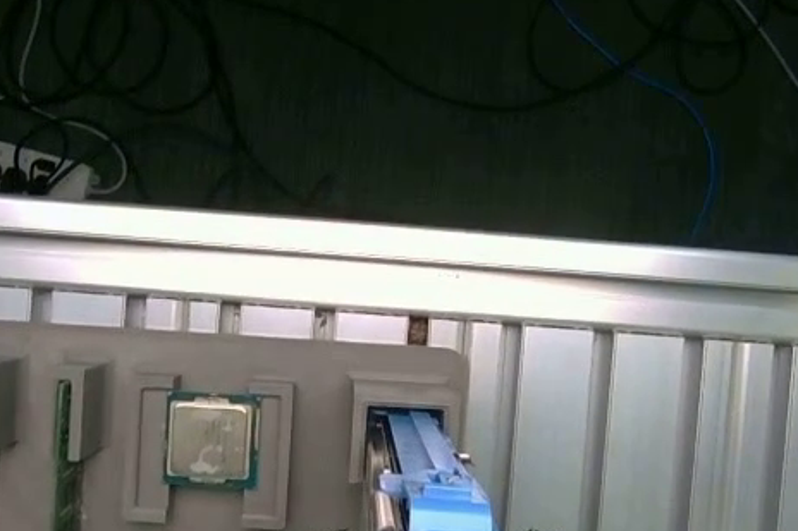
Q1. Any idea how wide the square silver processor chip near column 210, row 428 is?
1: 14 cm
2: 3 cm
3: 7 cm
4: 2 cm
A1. 2

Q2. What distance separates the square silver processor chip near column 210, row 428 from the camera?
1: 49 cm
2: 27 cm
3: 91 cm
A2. 2

